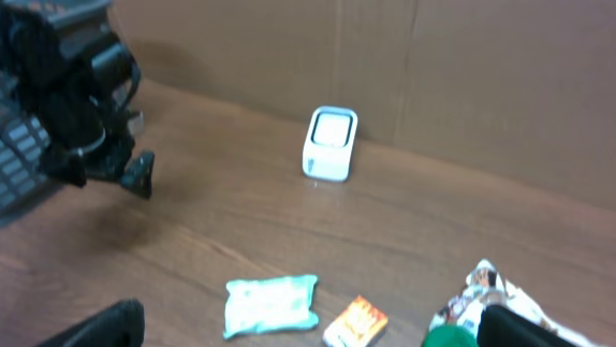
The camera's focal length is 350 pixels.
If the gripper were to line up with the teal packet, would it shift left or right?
That's left.
